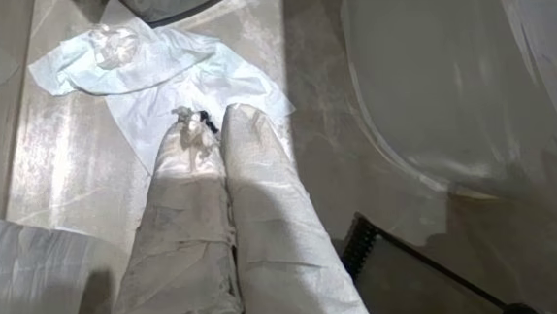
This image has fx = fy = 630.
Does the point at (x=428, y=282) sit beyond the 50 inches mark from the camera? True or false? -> false
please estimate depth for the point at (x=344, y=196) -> Depth: 28.0 inches.
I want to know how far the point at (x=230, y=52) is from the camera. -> It's roughly 27.5 inches from the lens.
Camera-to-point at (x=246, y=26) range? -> I'd say 28.2 inches.
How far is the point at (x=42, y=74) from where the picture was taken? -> 25.6 inches.
